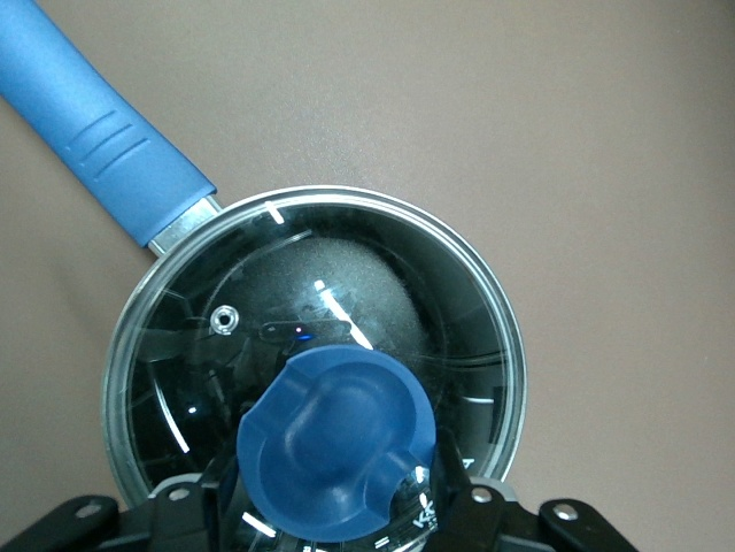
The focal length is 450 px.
How much is the width of the blue knob? A rough figure will do. 2 inches.
Which is nearer to the camera, would you say: the lid or the blue knob? The blue knob.
